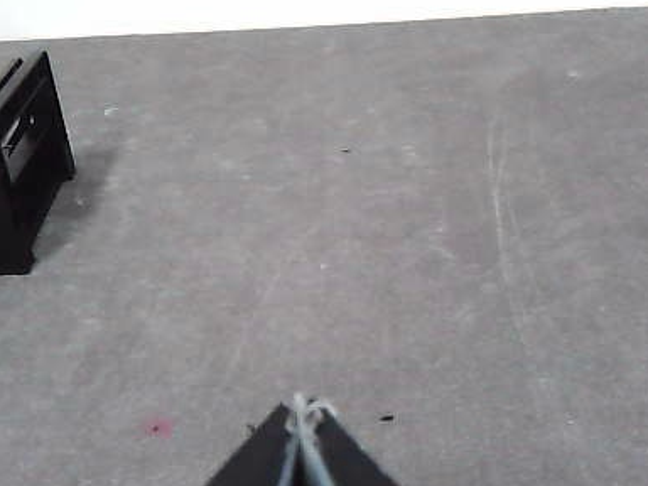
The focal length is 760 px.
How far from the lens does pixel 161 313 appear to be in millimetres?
352

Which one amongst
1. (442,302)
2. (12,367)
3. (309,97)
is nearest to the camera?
(12,367)

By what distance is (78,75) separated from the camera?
0.636 m

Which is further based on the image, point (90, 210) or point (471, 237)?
point (90, 210)

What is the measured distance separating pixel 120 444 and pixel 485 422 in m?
0.138

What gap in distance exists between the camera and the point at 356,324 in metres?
0.340

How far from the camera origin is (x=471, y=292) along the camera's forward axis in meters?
0.358

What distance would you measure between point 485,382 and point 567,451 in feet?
0.143

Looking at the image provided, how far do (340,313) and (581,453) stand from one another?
0.121 metres

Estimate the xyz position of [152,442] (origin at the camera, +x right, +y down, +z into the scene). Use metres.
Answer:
(-0.064, 0.075, 0.282)

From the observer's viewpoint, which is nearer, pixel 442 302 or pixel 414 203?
pixel 442 302

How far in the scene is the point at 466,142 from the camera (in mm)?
500

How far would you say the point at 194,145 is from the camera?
0.512 metres

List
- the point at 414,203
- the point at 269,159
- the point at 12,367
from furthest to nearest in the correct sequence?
1. the point at 269,159
2. the point at 414,203
3. the point at 12,367

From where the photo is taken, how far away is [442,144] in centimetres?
50.1

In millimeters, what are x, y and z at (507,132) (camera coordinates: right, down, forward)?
(122, -73, 513)

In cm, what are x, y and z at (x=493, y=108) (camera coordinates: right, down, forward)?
(12.0, -9.5, 54.8)

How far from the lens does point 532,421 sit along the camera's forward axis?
28.7 centimetres

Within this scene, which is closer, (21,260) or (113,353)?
(113,353)

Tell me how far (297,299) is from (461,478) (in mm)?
125

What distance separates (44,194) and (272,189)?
0.131m

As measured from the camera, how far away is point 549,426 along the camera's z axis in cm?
28.4

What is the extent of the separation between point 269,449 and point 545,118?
0.464m
